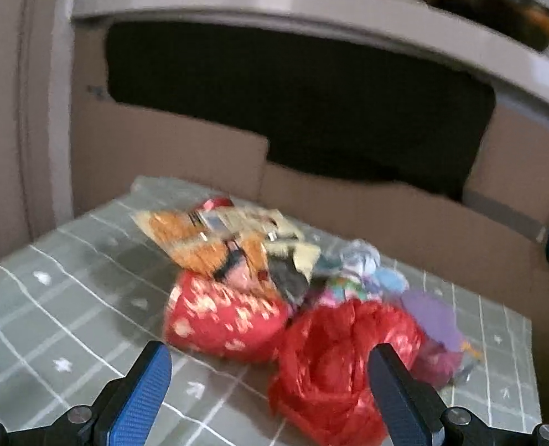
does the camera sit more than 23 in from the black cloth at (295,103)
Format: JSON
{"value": false}
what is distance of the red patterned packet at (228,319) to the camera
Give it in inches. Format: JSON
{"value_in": 8.9}
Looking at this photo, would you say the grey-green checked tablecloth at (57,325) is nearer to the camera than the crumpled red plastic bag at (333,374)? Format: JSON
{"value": false}
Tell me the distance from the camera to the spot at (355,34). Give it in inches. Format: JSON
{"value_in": 15.6}
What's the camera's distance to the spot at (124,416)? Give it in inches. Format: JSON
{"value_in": 2.7}
